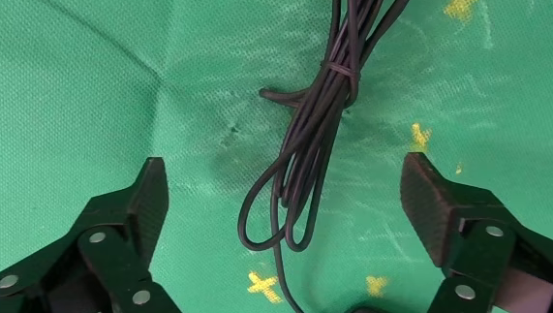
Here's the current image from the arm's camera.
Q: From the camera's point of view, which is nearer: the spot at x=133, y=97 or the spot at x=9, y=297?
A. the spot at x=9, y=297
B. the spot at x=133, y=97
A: A.
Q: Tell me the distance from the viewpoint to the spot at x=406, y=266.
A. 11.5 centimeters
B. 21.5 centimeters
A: B.
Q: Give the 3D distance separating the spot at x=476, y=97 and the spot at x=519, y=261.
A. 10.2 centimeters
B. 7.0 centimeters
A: A.
